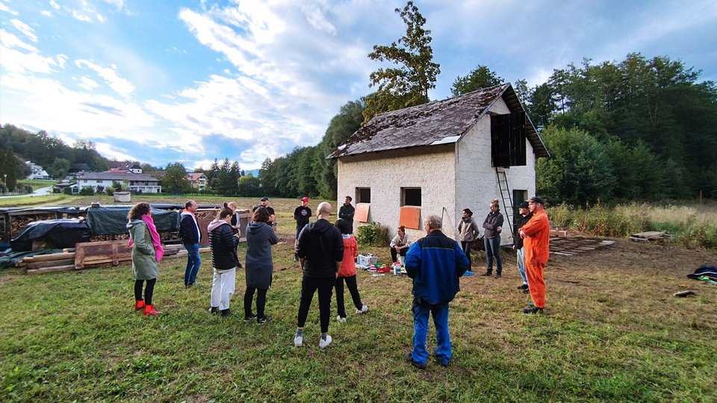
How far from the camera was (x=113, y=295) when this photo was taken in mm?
6164

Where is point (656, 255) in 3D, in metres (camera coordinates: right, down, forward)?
(10.36, 1.88, 10.38)

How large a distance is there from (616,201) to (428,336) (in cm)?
2640

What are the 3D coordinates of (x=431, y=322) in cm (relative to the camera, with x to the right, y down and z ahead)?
(123, 205, 505)

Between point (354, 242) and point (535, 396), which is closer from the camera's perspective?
point (535, 396)

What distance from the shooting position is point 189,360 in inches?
148

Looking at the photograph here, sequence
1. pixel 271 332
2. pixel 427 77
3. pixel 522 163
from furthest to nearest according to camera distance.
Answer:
pixel 427 77 → pixel 522 163 → pixel 271 332

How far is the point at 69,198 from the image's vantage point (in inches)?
1702

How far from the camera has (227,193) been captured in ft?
235

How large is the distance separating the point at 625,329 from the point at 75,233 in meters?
14.3

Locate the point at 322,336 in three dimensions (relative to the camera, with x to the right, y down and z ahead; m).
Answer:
(-0.50, 1.88, 4.14)

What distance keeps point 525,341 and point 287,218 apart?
21.1m

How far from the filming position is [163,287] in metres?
6.69

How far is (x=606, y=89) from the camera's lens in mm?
36125

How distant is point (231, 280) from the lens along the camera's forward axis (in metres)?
5.27

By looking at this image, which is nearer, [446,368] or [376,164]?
[446,368]

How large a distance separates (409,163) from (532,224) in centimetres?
635

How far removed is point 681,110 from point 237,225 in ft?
158

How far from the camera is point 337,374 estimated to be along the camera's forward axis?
352 cm

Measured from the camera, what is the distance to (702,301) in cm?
593

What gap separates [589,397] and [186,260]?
33.2 ft

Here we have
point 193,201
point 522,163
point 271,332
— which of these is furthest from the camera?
point 522,163

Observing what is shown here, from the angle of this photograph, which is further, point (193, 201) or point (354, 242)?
point (193, 201)
